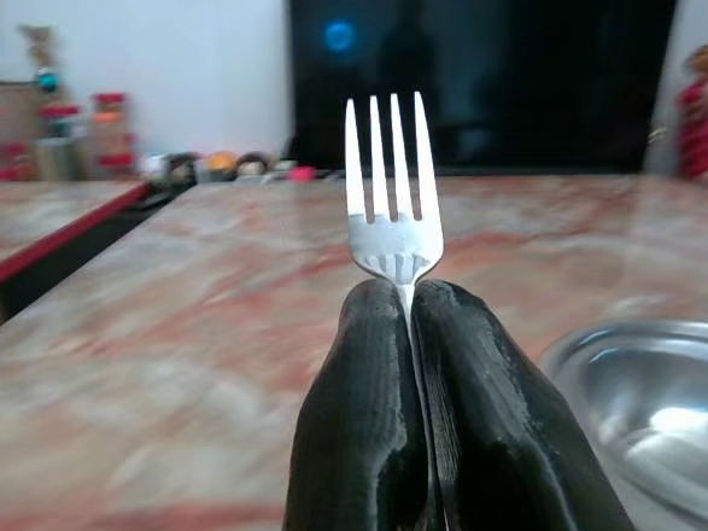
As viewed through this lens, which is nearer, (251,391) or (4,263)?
(251,391)

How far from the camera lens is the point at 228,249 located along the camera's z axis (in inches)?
21.74

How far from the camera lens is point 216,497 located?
0.23 m

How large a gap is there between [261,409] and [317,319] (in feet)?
0.38

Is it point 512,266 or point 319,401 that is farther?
point 512,266

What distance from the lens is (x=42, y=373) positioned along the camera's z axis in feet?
1.09

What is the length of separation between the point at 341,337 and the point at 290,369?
26.1 centimetres

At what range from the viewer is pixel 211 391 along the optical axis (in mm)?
308

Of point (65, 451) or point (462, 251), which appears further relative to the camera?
point (462, 251)

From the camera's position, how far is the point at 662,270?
0.47 metres

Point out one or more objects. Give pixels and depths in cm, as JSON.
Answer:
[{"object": "fork", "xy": [396, 239], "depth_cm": 11.8}]

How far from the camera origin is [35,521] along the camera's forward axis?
0.730 ft

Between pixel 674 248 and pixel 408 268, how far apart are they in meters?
0.54

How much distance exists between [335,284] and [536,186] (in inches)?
21.76

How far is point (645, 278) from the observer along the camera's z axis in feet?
1.49

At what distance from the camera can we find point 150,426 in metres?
0.28

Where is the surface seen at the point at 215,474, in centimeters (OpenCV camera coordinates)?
(-7.0, 10.6, 24.4)

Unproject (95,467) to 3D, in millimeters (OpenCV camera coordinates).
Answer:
(-134, 105, 251)
